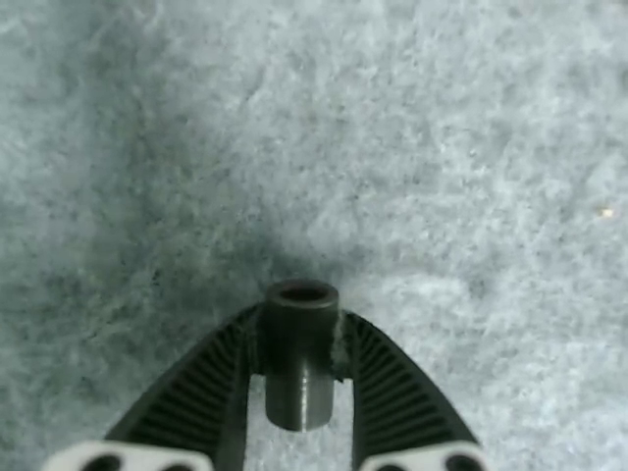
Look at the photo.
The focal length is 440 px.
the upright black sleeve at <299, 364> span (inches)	1.4
